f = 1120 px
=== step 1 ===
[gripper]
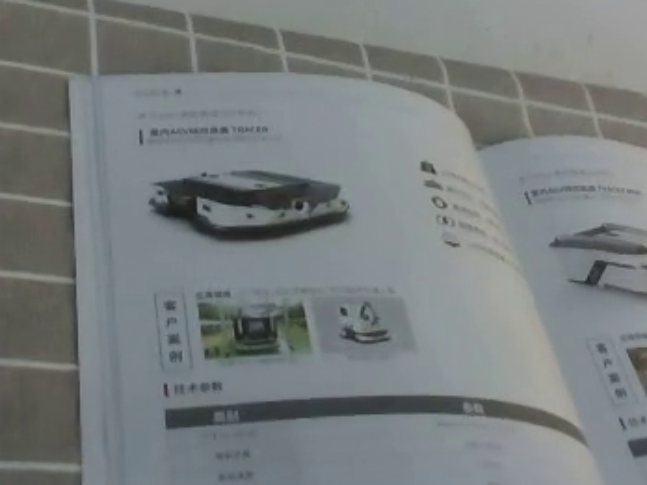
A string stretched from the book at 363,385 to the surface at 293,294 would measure 47 mm.
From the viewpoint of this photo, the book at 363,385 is 422 mm away.
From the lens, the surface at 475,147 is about 590 mm away.
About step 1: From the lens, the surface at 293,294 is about 442 mm away.
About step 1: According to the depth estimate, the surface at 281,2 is 576 mm from the camera.
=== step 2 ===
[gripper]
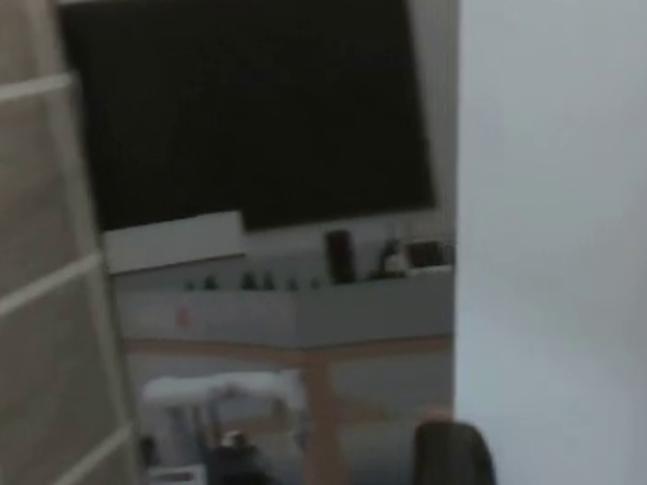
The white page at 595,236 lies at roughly 130 mm from the camera.
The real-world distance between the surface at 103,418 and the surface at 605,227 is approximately 175 mm.
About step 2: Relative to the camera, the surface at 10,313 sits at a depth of 245 mm.
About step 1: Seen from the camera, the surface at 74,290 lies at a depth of 423 mm.
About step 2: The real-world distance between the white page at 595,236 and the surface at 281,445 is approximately 226 mm.
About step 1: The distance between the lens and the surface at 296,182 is 486 mm.
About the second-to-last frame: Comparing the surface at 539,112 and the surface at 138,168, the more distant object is the surface at 539,112.
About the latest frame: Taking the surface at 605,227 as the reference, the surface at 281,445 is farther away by 213 mm.
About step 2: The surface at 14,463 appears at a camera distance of 240 mm.
